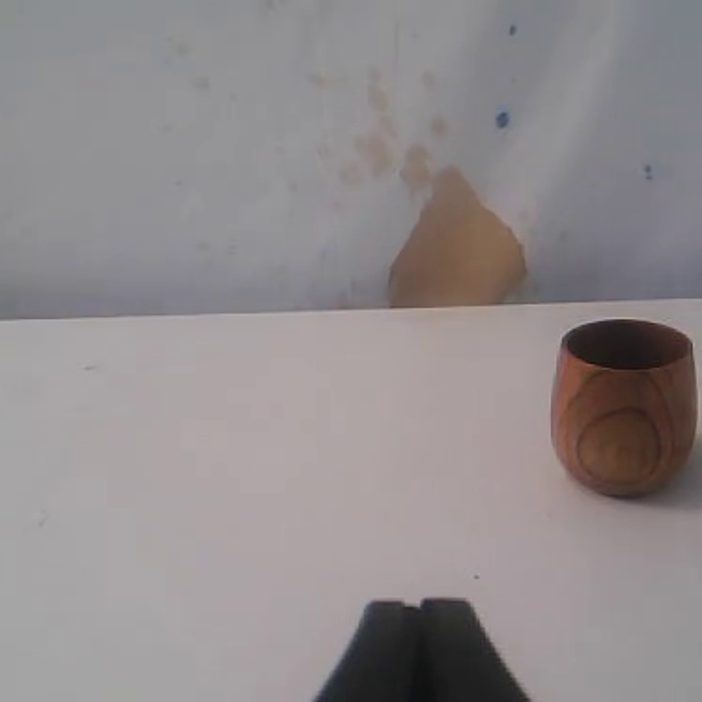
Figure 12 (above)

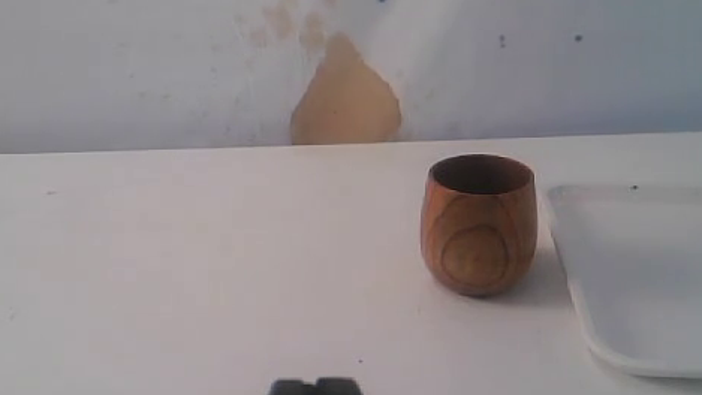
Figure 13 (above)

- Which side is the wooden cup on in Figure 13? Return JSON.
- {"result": "right"}
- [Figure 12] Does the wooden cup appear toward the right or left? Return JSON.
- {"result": "right"}
